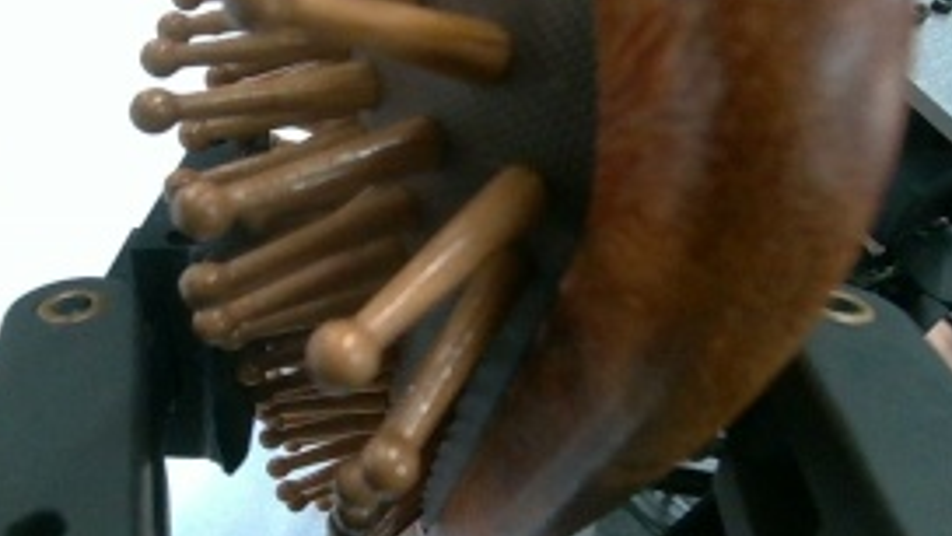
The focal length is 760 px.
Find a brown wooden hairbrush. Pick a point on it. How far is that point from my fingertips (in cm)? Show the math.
Where the fingertips would meet: pixel (397, 223), depth: about 10.8 cm
Brown wooden hairbrush: pixel (680, 1), depth: about 4.6 cm
Ahead = object depth - fingertip depth = 4.6 - 10.8 = -6.2 cm
Right of the fingertips: about 1.5 cm
Down from the fingertips: about -1.1 cm
Distance = sqrt(ahead^2 + right^2 + down^2) = sqrt((-6.2)^2 + 1.5^2 + (-1.1)^2) = 6.5 cm
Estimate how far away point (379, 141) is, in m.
0.078
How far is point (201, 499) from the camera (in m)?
0.234
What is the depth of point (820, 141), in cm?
4.5
